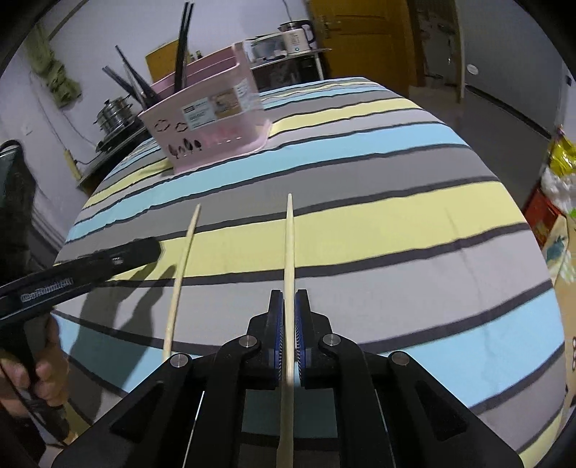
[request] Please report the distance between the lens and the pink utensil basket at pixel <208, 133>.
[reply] The depth of the pink utensil basket at pixel <208, 133> is 23.4 centimeters.
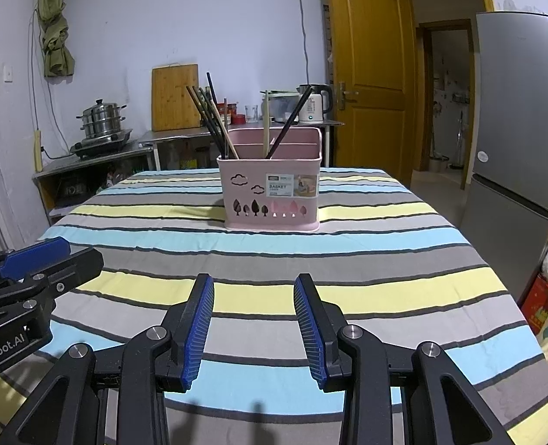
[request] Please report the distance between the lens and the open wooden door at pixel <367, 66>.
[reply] The depth of the open wooden door at pixel <367, 66> is 152.8 centimeters.
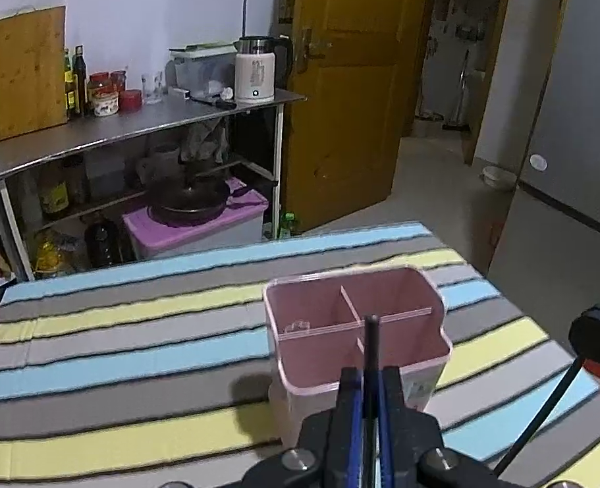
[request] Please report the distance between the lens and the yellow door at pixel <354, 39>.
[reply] The depth of the yellow door at pixel <354, 39> is 162.6 centimeters.
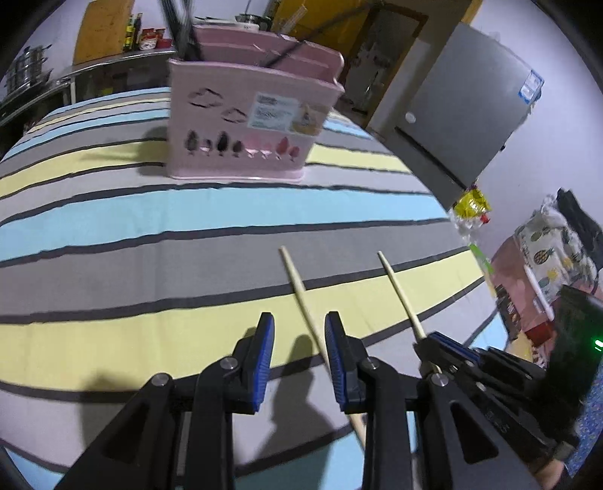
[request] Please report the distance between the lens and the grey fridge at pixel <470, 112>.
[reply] The depth of the grey fridge at pixel <470, 112> is 66.4 centimeters.
